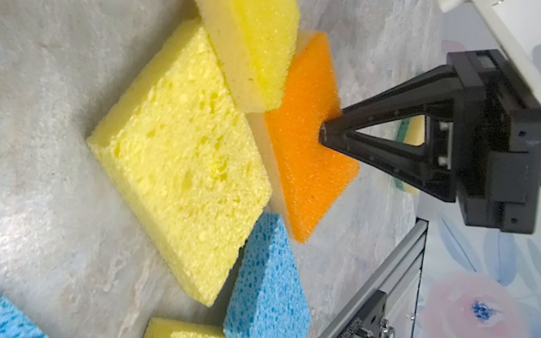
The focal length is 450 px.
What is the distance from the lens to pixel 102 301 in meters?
0.198

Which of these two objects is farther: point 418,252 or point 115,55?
point 418,252

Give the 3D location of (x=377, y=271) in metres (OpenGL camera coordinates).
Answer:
(0.113, -0.109, -0.614)

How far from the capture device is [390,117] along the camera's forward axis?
0.303 meters

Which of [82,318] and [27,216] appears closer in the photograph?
[27,216]

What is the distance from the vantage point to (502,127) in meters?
0.275

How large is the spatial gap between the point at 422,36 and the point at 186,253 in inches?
17.56

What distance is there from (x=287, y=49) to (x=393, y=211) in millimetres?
406

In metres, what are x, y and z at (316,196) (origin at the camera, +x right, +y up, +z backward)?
(0.027, -0.016, -0.336)

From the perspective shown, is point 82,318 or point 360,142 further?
point 360,142

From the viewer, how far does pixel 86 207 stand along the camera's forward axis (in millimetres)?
177

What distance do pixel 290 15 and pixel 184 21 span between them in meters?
0.062

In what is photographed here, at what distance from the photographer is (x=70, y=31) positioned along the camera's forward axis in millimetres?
150

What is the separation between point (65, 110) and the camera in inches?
6.15

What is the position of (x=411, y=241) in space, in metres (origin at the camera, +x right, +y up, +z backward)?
(0.180, -0.089, -0.731)

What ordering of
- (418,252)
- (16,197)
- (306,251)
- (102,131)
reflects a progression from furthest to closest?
(418,252) → (306,251) → (102,131) → (16,197)

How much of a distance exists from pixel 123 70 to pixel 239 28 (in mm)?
53

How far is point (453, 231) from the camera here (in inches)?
30.96

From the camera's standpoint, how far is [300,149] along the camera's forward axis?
0.302m

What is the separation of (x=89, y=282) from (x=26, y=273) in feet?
0.113

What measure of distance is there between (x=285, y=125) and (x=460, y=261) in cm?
59.1

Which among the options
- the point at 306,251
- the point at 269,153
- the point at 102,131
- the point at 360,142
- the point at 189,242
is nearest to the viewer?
the point at 102,131

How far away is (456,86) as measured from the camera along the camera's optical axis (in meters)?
0.289
